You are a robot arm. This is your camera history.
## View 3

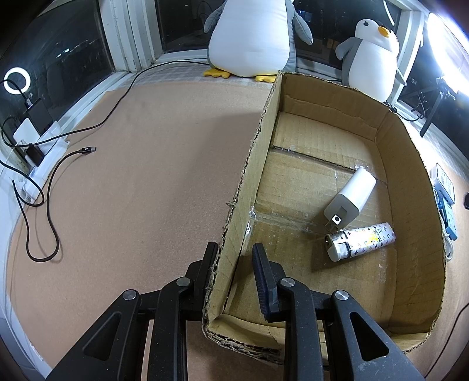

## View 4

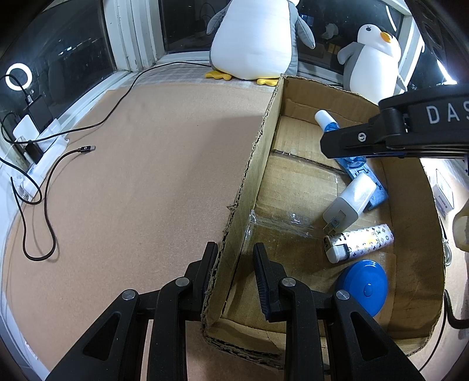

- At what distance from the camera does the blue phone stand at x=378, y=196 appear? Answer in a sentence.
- The depth of the blue phone stand at x=378, y=196 is 0.148 m.
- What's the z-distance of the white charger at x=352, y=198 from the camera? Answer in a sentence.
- The white charger at x=352, y=198 sits 0.116 m from the camera.
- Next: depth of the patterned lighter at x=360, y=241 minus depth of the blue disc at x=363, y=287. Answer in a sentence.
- Along the optical axis, the patterned lighter at x=360, y=241 is offset behind the blue disc at x=363, y=287 by 0.021 m.
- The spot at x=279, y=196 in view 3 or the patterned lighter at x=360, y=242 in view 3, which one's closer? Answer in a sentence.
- Comparing how far the patterned lighter at x=360, y=242 in view 3 and the spot at x=279, y=196 in view 3 are from the camera, the nearer is the patterned lighter at x=360, y=242 in view 3.
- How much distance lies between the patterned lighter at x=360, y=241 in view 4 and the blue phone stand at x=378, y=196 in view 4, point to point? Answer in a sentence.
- The estimated distance from the blue phone stand at x=378, y=196 in view 4 to the patterned lighter at x=360, y=241 in view 4 is 0.070 m.
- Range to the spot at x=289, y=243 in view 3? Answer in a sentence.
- In camera coordinates, the spot at x=289, y=243 in view 3 has a depth of 0.135 m.
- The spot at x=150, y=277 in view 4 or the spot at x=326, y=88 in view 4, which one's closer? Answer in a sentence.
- From the camera's viewpoint, the closer of the spot at x=326, y=88 in view 4 and the spot at x=150, y=277 in view 4 is the spot at x=150, y=277 in view 4.
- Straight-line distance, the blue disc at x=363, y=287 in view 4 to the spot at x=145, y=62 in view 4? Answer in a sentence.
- The estimated distance from the spot at x=145, y=62 in view 4 to the blue disc at x=363, y=287 in view 4 is 0.646 m.
